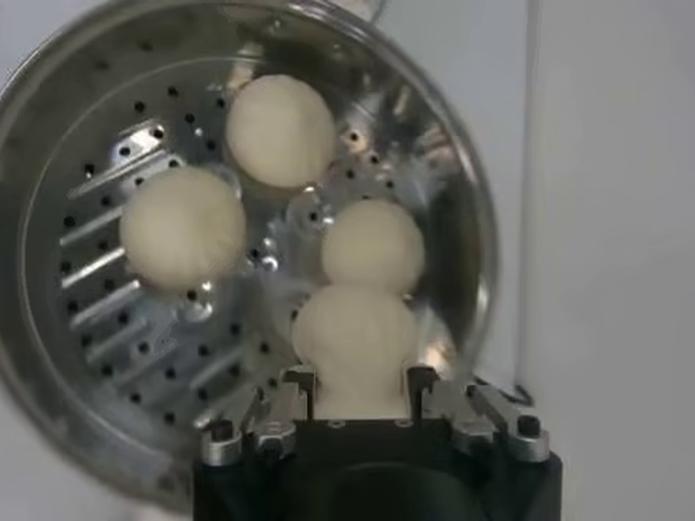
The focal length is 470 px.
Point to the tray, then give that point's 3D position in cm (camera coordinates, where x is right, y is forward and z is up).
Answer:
(123, 333), at (-14.1, 28.9, -4.6)

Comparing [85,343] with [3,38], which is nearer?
[85,343]

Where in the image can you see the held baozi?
(355, 339)

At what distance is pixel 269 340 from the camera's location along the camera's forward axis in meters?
0.318

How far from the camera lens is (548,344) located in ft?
1.696

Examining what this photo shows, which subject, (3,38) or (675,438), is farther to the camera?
(675,438)

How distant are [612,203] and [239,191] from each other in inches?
18.31

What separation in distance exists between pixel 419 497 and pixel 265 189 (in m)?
0.252

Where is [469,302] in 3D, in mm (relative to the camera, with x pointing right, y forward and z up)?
(78, 299, -27)

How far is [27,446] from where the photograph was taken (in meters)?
0.386

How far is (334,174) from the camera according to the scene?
13.86 inches

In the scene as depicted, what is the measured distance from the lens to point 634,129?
596 mm

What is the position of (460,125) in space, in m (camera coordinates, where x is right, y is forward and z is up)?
(0.074, 0.309, 0.088)

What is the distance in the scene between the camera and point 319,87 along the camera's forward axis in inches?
13.47

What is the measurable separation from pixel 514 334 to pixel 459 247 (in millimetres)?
281

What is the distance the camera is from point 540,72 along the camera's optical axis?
59.3 centimetres

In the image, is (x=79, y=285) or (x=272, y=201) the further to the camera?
(x=272, y=201)

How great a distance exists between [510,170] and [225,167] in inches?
14.84

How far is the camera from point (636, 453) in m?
0.524
